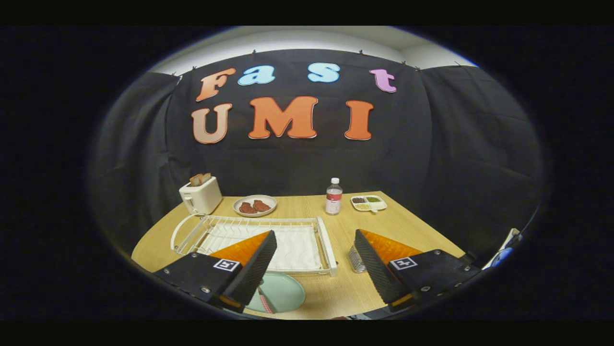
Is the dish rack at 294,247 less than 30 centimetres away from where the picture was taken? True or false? False.
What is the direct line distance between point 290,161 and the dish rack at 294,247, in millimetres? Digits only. 501
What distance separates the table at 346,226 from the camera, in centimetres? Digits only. 51.8
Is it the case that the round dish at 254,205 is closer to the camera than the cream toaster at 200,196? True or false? False.
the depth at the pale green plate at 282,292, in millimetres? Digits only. 239
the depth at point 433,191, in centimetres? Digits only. 73.7
